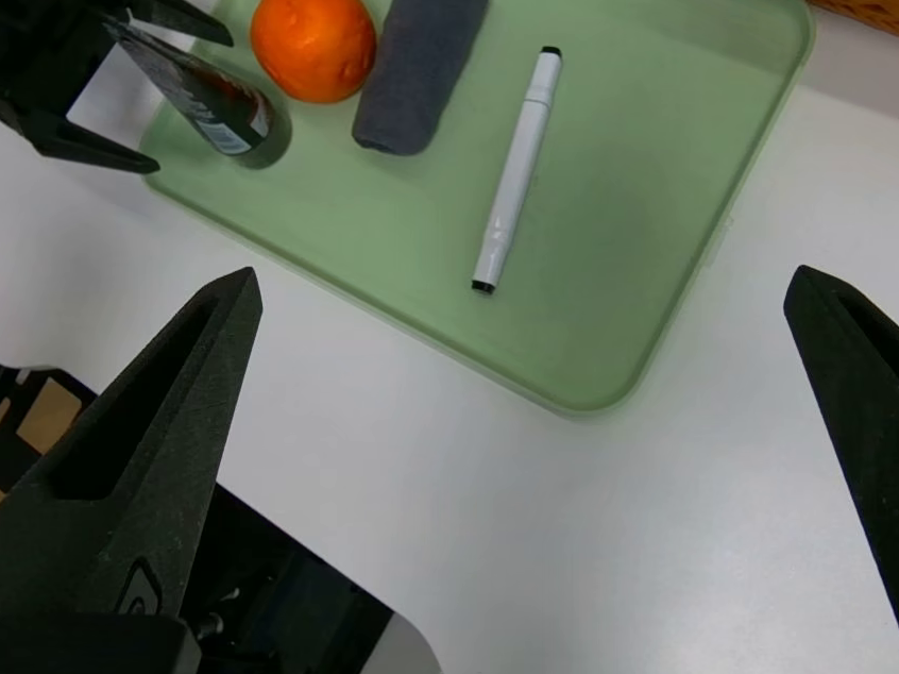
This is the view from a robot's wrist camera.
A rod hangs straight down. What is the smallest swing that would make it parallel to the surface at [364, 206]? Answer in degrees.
90°

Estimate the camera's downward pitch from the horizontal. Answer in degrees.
71°

